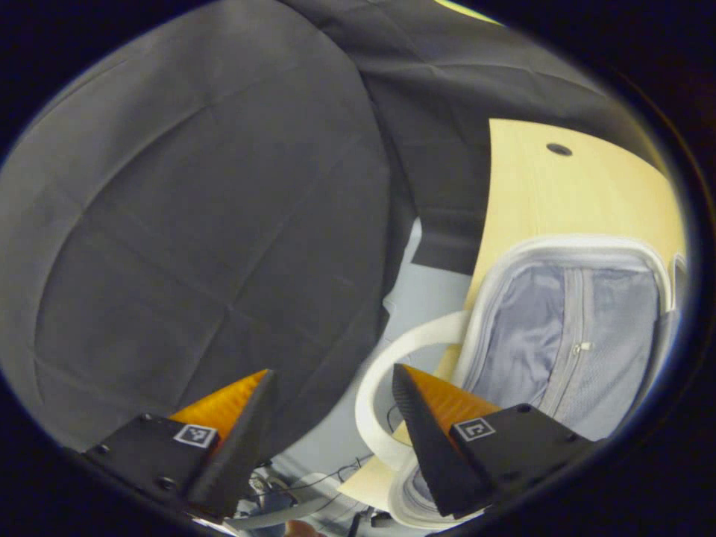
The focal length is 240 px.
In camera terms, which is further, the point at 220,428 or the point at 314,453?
the point at 314,453

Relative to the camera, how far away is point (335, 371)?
3.077ft

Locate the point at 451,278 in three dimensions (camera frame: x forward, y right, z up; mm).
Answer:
(1281, 533, -62)

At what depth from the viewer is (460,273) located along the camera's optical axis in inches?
49.50

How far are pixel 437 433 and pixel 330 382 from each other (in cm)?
100.8

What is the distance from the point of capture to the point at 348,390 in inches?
43.25

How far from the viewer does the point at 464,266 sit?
1.255 metres

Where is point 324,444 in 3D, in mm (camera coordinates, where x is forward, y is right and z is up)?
(964, -144, -1103)

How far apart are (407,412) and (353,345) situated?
943mm

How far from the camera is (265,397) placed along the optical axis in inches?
3.98

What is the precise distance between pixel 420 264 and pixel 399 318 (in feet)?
1.261

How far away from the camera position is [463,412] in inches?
3.15

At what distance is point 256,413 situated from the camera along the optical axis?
84 mm

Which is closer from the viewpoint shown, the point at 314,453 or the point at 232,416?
the point at 232,416

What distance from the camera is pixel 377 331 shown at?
1168 millimetres
